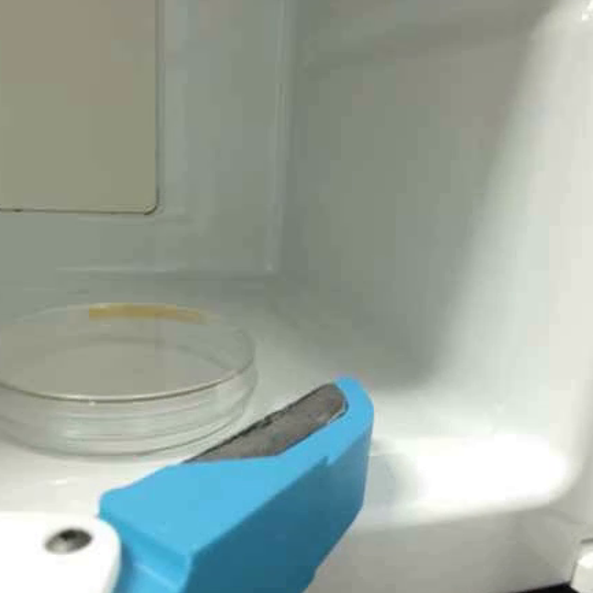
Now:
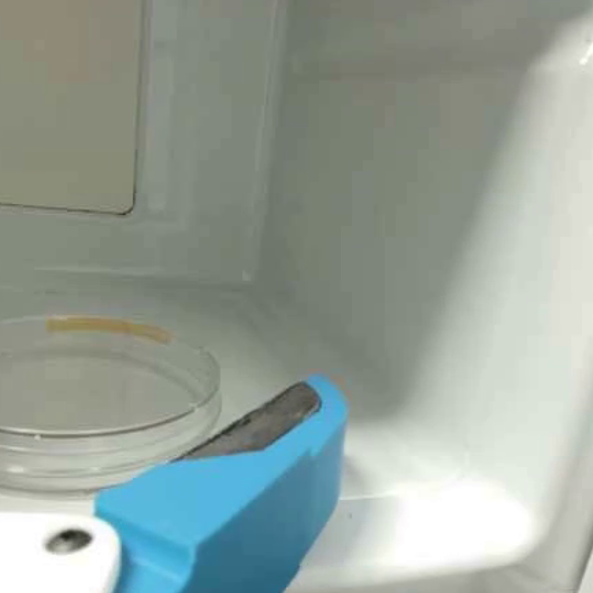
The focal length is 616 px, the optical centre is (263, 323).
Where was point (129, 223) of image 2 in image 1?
[154, 222]
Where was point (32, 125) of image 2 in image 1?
[57, 133]
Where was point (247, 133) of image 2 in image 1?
[262, 128]
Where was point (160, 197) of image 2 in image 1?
[182, 196]
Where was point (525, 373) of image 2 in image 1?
[549, 322]
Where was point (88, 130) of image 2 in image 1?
[110, 135]
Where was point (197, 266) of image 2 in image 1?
[222, 260]
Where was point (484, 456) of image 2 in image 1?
[514, 408]
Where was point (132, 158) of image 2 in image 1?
[153, 159]
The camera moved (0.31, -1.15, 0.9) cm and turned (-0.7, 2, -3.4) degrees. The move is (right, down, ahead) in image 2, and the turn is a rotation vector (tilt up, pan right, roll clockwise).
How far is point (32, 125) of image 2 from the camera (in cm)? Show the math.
Match in image 1: (57, 133)
Lens distortion: small
Corrected for the turn = (57, 133) rotated by (0.7, -2, 3.4) degrees = (44, 110)
Shift in y = 110 − 125 = -15 px
Pixels from centre = 110 − 323 = -213 px
Depth = (focal length × move down − pixels from centre × move ahead) ÷ shift = (616 × (-1.15) − (-213) × 0.9) ÷ (-15) = (-708.4 − (-191.7)) ÷ (-15) = -516.7 ÷ (-15) = 34.4 cm
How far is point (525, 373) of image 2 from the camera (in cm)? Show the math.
Match in image 1: (549, 322)
Lens distortion: small
Corrected for the turn = (549, 322) rotated by (0.7, -2, 3.4) degrees = (523, 331)
Shift in y = 331 − 373 = -42 px
Pixels from centre = 331 − 323 = 8 px
Depth = (focal length × move down − pixels from centre × move ahead) ÷ shift = (616 × (-1.15) − 8 × 0.9) ÷ (-42) = (-708.4 − 7.2) ÷ (-42) = -715.6 ÷ (-42) = 17.0 cm
